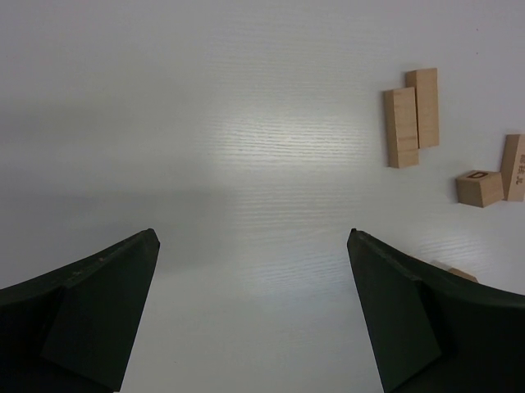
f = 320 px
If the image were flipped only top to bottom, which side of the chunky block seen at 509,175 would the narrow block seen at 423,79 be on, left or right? left
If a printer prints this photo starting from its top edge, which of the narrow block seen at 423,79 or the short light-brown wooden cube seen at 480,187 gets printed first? the narrow block
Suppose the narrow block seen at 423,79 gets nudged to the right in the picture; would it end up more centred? no
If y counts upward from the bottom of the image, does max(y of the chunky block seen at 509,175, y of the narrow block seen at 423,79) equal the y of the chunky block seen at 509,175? no
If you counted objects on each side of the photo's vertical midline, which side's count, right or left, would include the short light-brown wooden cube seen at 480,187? right
